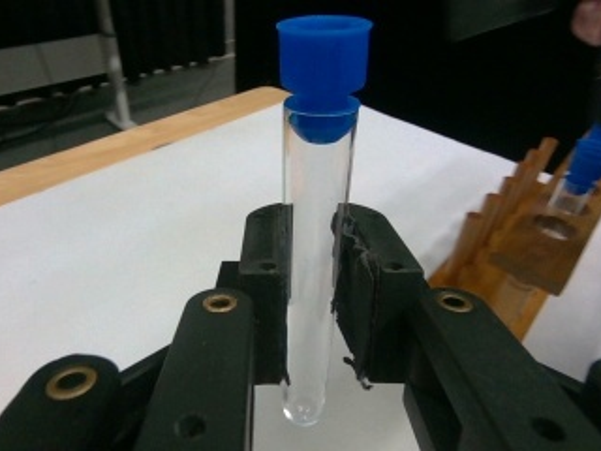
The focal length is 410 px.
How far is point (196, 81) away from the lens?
2.280 meters

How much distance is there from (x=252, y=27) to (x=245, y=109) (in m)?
0.922

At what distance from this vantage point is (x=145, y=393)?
0.066 metres

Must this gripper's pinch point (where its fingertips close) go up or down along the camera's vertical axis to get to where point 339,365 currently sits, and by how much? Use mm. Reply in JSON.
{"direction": "down", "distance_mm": 77}

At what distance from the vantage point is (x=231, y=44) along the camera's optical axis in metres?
2.578

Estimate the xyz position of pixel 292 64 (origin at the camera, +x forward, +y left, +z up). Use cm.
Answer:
(6.1, 0.1, 2.4)

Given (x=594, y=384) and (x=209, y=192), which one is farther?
(x=209, y=192)

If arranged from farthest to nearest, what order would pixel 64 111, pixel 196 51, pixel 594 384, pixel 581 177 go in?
pixel 196 51, pixel 64 111, pixel 581 177, pixel 594 384

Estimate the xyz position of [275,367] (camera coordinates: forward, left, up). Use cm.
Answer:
(8.6, 0.5, -3.0)

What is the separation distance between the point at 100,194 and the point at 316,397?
0.321 meters

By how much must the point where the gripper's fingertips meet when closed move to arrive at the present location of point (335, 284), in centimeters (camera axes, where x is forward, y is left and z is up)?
(-2.7, -0.5, -0.5)

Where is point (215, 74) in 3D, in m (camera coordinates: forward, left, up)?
(2.392, 0.510, 0.898)

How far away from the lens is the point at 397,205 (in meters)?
0.388

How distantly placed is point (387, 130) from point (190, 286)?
33.9 centimetres

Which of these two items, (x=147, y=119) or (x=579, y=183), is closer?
(x=579, y=183)

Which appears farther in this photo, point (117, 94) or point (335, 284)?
point (117, 94)

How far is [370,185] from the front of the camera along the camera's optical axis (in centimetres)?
41.2

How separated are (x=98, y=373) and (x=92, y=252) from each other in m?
0.275

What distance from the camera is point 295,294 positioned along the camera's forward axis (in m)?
0.086

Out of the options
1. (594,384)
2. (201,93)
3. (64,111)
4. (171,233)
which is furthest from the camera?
(201,93)

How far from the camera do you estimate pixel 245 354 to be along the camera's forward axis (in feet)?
0.194

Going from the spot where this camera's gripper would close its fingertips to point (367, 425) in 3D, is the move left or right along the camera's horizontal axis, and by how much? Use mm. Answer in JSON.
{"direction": "right", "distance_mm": 33}

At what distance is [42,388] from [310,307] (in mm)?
51

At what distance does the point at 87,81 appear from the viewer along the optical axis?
200.4 cm

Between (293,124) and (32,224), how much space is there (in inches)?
13.15

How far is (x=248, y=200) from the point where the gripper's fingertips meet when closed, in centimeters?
26.7

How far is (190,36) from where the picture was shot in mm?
2321
